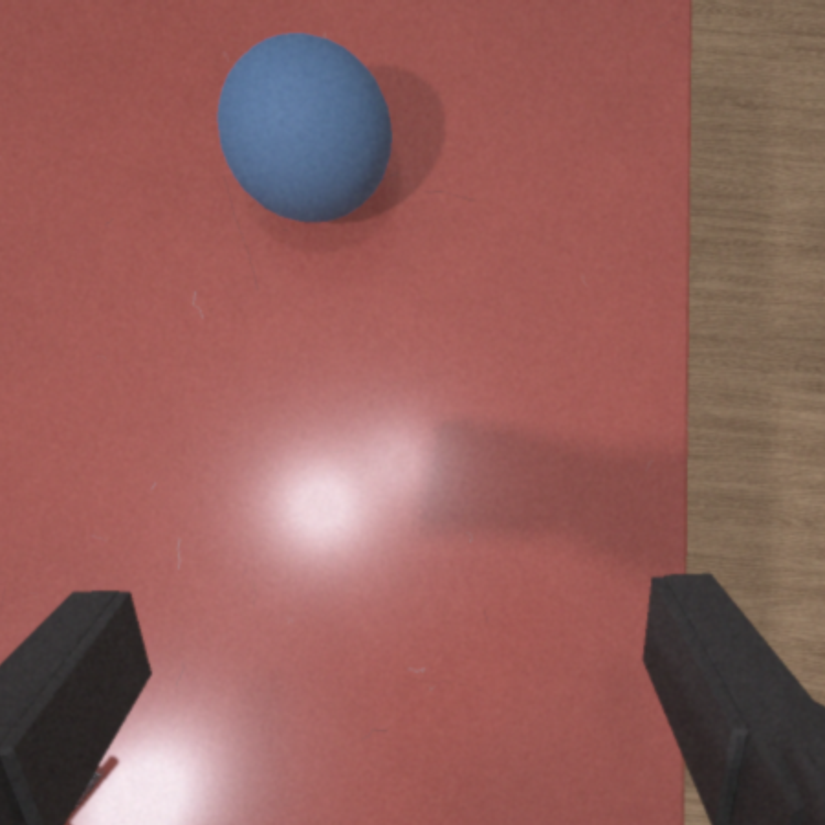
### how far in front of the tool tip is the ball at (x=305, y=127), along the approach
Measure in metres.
0.12 m

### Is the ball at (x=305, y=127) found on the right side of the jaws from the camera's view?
no

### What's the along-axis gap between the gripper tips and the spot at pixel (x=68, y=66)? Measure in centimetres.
20 cm

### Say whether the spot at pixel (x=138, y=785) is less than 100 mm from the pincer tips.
no

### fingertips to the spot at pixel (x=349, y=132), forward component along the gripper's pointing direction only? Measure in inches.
5 in

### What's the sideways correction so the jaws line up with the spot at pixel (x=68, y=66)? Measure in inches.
left 5 in

